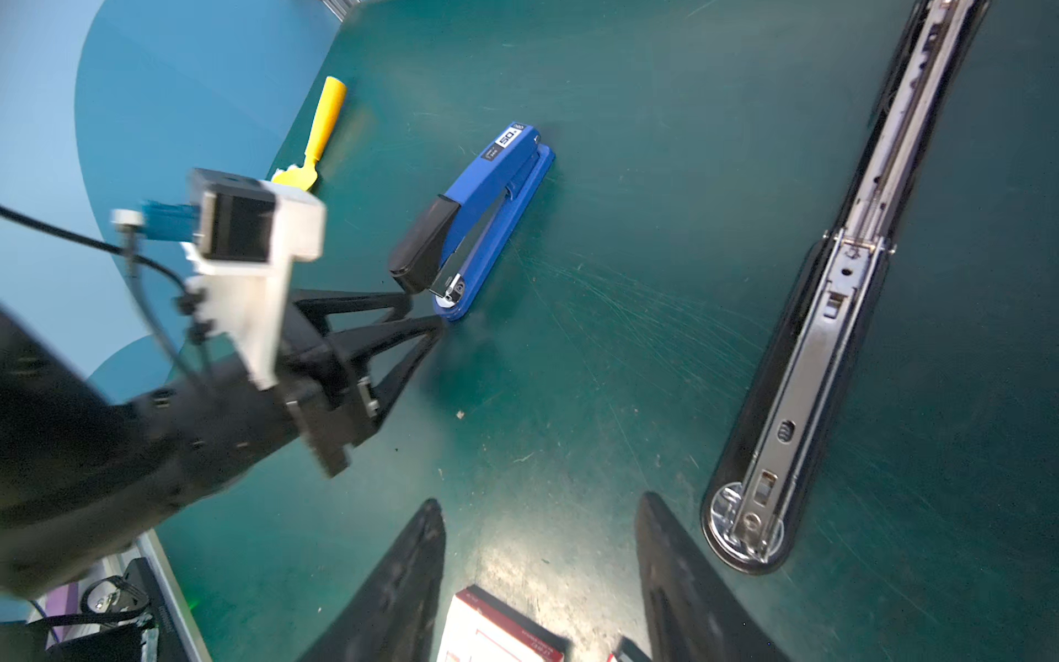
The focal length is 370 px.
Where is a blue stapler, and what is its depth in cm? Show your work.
Pixel: (443, 258)
Edge pixels: (423, 289), (535, 129)
Size in the image = √((535 − 423)² + (289 − 129)²) = 195 px
True size ≈ 13.9 cm
Distance from the camera = focal length × true size / size in the image = 370 × 13.9 / 195 = 26.4 cm
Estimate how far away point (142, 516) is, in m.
0.17
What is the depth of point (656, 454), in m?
0.20
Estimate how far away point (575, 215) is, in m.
0.27
